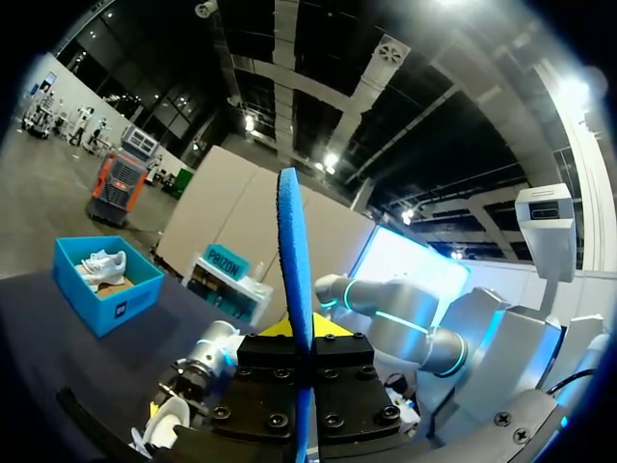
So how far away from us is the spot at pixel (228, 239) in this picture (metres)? 2.31m
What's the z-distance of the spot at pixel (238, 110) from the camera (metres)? 6.18m
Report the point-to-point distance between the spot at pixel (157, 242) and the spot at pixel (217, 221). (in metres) 1.74m
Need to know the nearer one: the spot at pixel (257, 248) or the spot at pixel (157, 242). the spot at pixel (257, 248)
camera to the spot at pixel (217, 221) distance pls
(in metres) 2.33m
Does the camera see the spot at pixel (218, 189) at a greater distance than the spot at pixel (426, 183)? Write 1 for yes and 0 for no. 0
